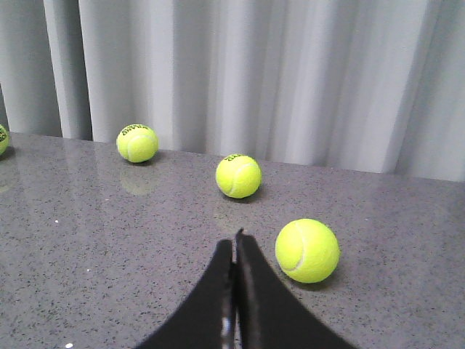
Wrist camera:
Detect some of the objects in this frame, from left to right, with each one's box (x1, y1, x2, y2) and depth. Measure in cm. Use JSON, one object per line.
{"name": "yellow-green tennis ball", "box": [116, 124, 158, 163], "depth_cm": 58.4}
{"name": "yellow-green tennis ball", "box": [216, 154, 262, 198], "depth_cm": 50.2}
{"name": "yellow-green tennis ball", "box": [275, 219, 340, 283], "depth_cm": 35.4}

